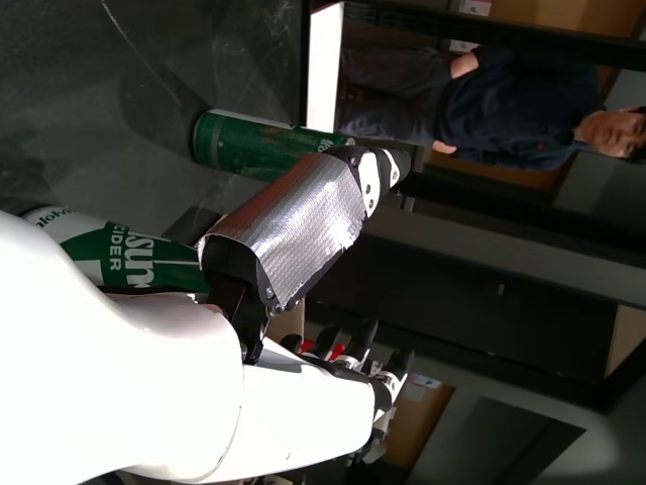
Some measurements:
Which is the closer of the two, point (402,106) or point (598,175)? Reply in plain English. Of point (402,106) and point (598,175), the one in front from the camera's view is point (402,106).
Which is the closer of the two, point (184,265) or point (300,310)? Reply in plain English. Of point (184,265) and point (300,310), the one in front from the camera's view is point (184,265).
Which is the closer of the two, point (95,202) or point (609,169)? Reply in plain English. Of point (95,202) and point (609,169), the one in front from the camera's view is point (95,202).
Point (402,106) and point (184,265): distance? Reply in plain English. The Euclidean distance from point (402,106) to point (184,265) measures 153.3 centimeters.
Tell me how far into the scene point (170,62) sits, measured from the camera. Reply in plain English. Point (170,62) is at a depth of 28.7 centimeters.
